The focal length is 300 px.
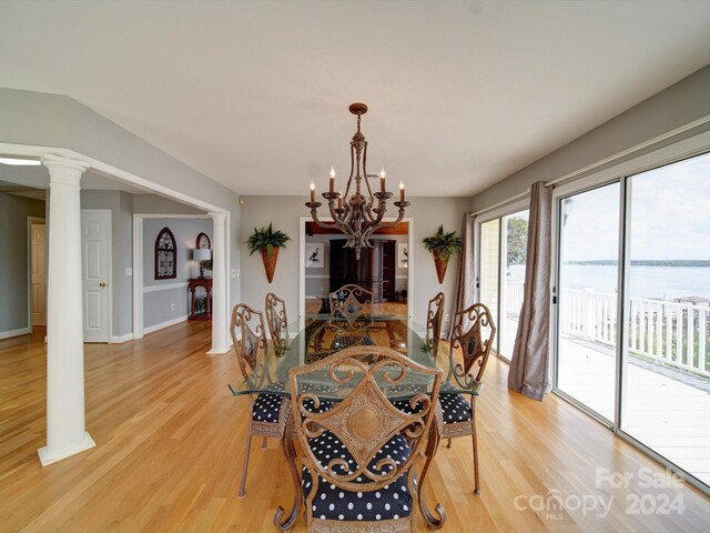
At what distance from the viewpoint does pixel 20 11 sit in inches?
54.0

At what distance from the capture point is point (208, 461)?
2.02 meters

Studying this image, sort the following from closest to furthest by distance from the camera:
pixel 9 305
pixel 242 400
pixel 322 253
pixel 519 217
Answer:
pixel 242 400 < pixel 519 217 < pixel 9 305 < pixel 322 253

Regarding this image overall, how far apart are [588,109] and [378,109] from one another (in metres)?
1.49

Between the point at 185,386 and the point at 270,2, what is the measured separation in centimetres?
334

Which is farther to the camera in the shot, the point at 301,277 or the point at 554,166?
the point at 301,277

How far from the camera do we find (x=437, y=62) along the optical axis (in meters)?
1.68

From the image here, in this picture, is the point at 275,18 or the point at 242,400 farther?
the point at 242,400

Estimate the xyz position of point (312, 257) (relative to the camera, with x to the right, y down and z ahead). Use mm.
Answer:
(-1332, -294, 9500)

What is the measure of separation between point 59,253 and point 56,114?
36.8 inches

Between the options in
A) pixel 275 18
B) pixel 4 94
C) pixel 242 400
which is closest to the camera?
pixel 275 18

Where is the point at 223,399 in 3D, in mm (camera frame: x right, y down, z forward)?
(-1261, 1272, 2924)

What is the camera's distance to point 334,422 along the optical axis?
1.12 metres

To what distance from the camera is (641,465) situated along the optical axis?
77.9 inches

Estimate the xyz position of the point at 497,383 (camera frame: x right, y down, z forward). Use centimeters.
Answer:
(157, 129, 336)

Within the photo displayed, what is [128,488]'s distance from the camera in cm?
178

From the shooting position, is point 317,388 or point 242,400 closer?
point 317,388

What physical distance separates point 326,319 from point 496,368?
89.6 inches

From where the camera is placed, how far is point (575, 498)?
5.63 feet

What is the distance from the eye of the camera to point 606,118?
2.30m

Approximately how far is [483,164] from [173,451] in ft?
12.8

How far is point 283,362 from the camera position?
206 cm

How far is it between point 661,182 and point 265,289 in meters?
4.92
